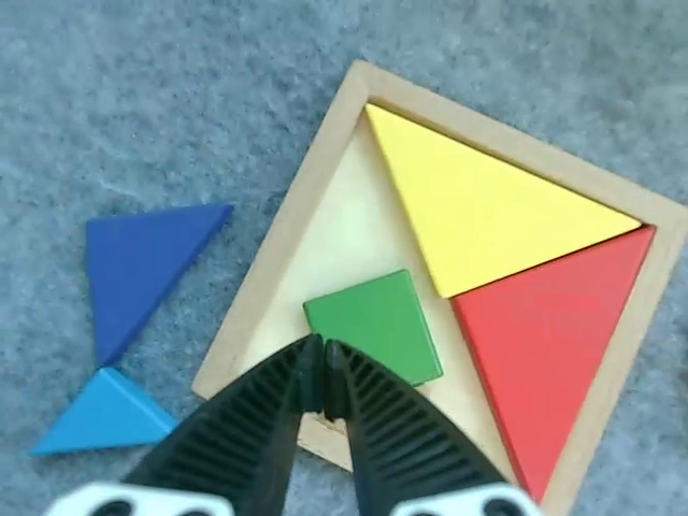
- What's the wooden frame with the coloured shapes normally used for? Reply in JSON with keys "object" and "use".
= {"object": "wooden shape puzzle", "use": "fitting coloured pieces together in a tray as a game"}
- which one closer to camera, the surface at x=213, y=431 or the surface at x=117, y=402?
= surface at x=213, y=431
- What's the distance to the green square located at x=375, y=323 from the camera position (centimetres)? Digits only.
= 15.3
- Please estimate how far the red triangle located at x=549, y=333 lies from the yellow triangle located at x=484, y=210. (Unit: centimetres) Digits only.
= 4.4
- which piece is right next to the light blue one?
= the dark blue triangle
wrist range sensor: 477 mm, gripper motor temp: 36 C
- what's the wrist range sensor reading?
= 477 mm
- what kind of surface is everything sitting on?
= A mottled grey-blue surface.
